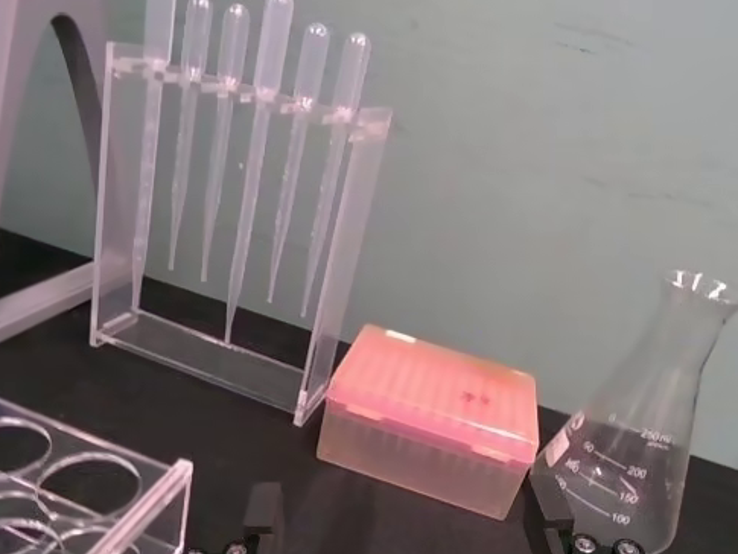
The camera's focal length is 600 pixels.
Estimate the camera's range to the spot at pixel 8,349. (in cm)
36.6
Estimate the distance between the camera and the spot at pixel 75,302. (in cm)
43.3
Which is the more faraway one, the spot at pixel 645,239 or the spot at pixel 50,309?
spot at pixel 645,239
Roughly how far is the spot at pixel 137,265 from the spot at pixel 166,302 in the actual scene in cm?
7.7
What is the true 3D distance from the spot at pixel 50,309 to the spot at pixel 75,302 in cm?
2.4
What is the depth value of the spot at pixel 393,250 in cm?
74.6
